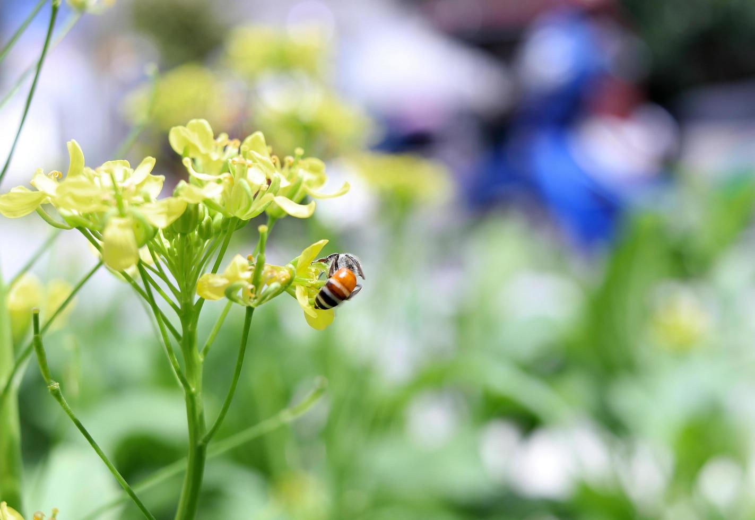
How far away does pixel (228, 196) sit from the point where this was shot?
Options: 7 cm | 13 cm
Answer: 13 cm
I want to know how far the small yellow flower on stem @ (311, 291) is from the camera.
Options: 14 cm | 5 cm | 8 cm | 3 cm
Answer: 14 cm
What is the direct line distance between the small yellow flower on stem @ (311, 291) and the green stem @ (192, 416)?
Options: 10 cm | 2 cm | 1 cm | 5 cm
Answer: 2 cm
